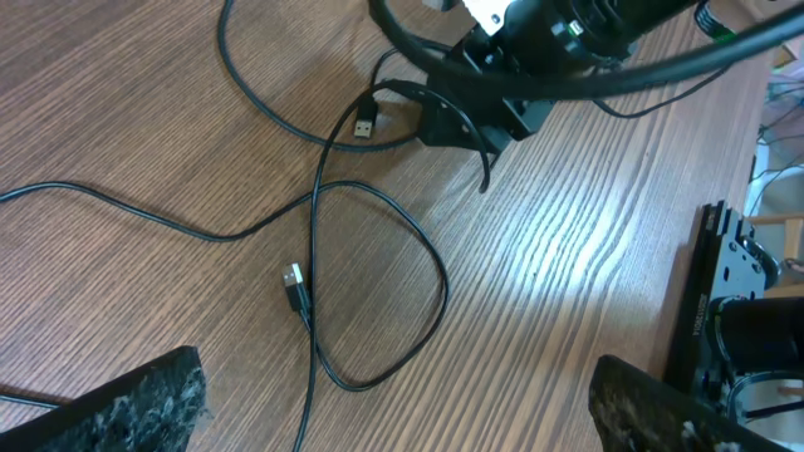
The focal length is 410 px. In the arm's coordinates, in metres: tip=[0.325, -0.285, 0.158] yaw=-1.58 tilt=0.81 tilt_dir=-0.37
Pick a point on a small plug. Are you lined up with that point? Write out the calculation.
Small plug: at (295, 291)
Where the gripper would land if lowered straight down: (302, 356)
Error right in the picture: about -0.007 m
Error up in the picture: about 0.038 m
Picture right, in the arm's axes = (cos(yaw), sin(yaw)) = (cos(-1.58), sin(-1.58)) = (-0.009, -1.000)
Picture up, in the arm's axes = (-sin(yaw), cos(yaw)) = (1.000, -0.009)
Move = error right * picture right + error up * picture up = -0.007 * (-0.009, -1.000) + 0.038 * (1.000, -0.009) = (0.038, 0.007) m
Target = tip + move = (0.325, -0.285) + (0.038, 0.007) = (0.363, -0.278) m
Length of the move = sqrt(0.038^2 + 0.007^2) = 0.039 m
Lined up (within 0.02 m)? 0.039 >= 0.02, so no
